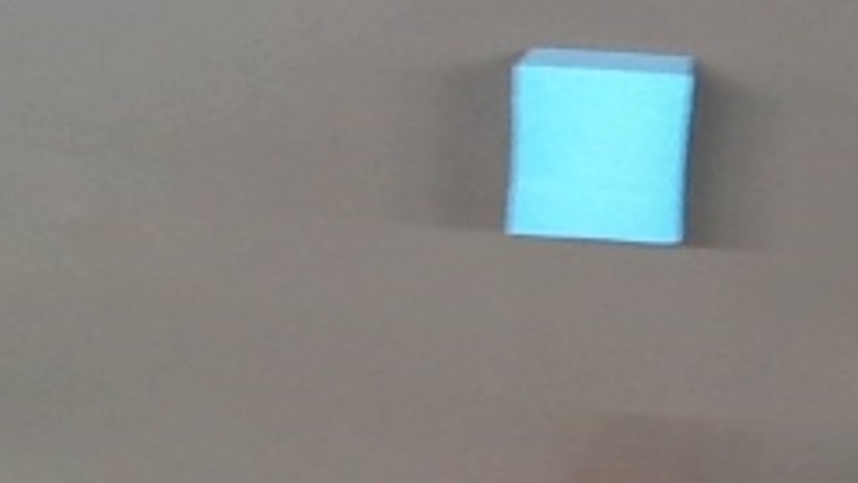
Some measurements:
**Question:** How wide does the blue block at <604, 120> measure? A rough figure will do.
**Answer:** Approximately 61 millimeters.

